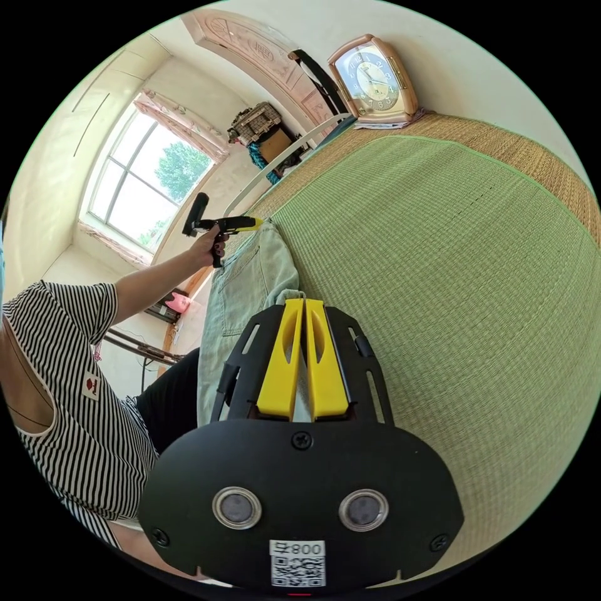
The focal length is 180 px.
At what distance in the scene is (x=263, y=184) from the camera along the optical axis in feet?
7.187

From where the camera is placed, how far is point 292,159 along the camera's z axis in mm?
1456

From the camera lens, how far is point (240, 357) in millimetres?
77

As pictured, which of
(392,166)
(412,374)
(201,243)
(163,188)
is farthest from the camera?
(163,188)

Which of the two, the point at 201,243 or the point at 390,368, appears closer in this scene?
the point at 390,368

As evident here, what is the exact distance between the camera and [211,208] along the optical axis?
2.212m

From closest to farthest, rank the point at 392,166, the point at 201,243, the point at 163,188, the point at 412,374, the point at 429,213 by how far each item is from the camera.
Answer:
the point at 412,374 < the point at 429,213 < the point at 392,166 < the point at 201,243 < the point at 163,188

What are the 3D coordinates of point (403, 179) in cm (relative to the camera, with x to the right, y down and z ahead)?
(18.8, -22.5, 23.3)

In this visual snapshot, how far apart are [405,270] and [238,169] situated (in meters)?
2.753

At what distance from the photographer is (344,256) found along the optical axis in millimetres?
252

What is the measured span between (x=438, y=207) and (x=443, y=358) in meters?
0.201

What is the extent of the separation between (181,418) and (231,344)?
0.760 ft

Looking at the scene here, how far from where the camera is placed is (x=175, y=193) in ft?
6.689

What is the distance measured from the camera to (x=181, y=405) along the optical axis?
0.320 meters

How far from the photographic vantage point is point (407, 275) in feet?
0.585

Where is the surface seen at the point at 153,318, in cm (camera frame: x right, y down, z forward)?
(-259.1, 22.7, 253.1)

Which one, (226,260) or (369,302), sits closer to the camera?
(369,302)

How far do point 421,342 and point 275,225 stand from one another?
0.443 meters

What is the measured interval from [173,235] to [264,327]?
315.9 cm

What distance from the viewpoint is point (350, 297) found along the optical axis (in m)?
0.217

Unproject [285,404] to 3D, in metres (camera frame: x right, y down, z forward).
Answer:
(-0.005, 0.037, 0.060)

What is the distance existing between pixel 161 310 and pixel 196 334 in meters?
1.255
